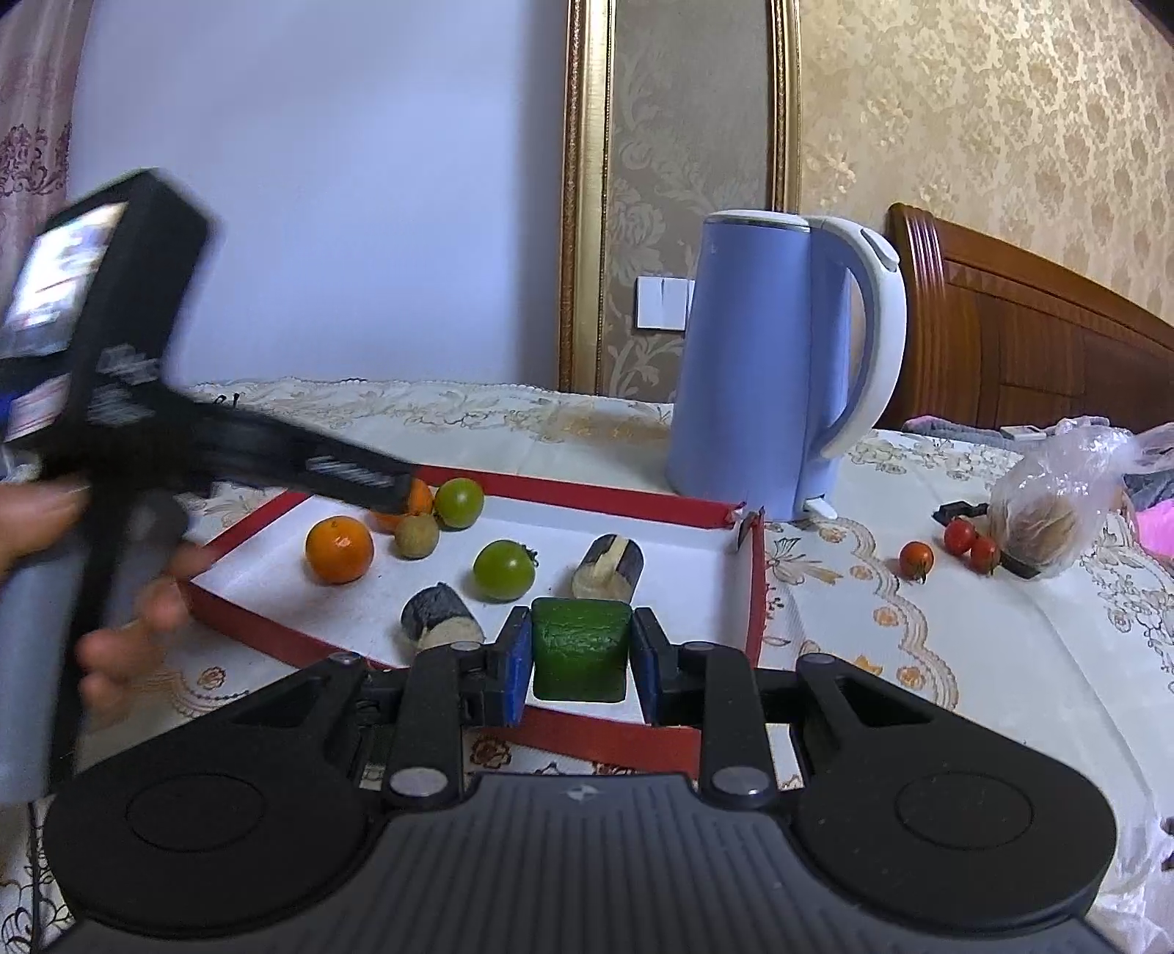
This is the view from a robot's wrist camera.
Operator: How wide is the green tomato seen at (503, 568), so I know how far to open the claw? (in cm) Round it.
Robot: 3 centimetres.
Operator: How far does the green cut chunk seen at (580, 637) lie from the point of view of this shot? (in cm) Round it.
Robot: 13 centimetres.
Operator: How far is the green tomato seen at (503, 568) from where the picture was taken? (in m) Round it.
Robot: 0.30 metres.
